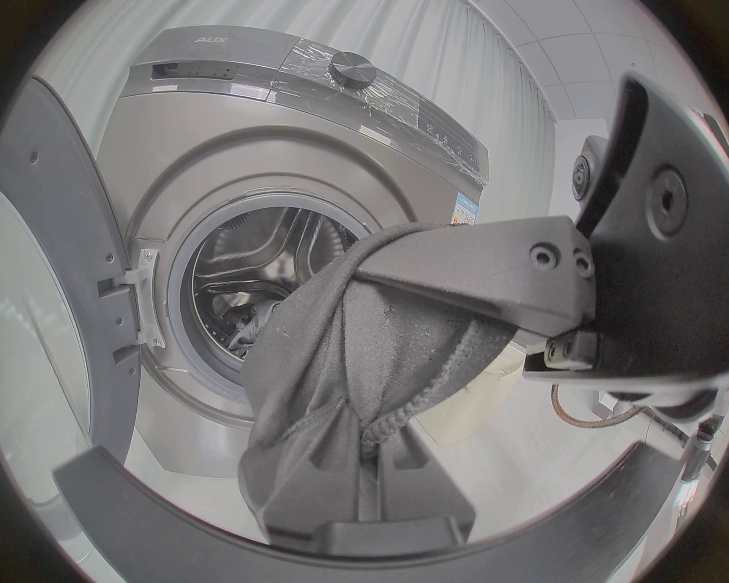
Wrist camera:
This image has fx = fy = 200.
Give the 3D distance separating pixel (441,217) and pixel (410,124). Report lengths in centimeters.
15.1 cm.
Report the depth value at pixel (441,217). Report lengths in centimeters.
30.0 cm.
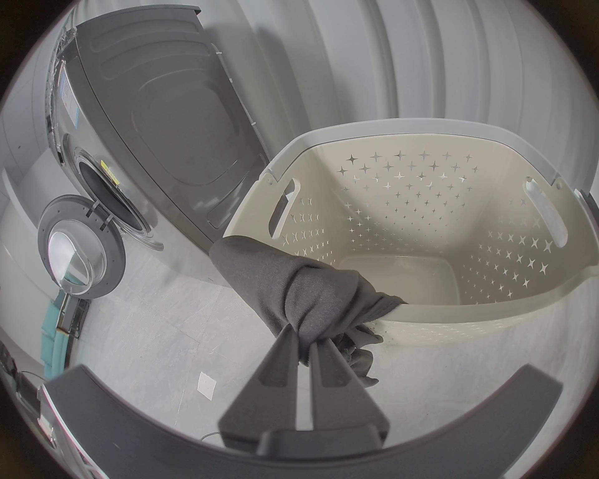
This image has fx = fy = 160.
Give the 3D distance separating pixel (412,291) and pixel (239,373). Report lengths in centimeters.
51.2 cm.
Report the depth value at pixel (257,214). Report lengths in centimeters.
17.1 cm.
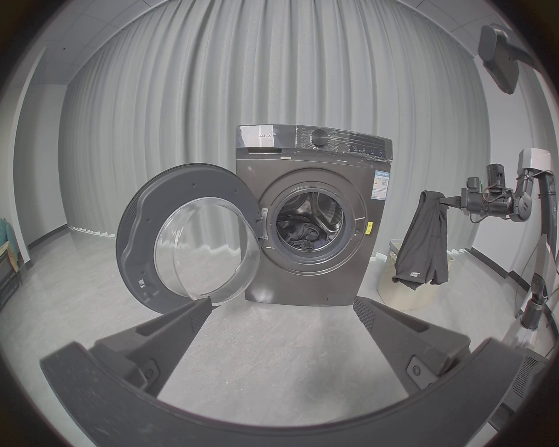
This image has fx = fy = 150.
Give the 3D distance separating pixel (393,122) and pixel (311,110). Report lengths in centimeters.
65.0 cm.
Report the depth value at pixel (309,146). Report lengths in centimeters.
48.1 cm.
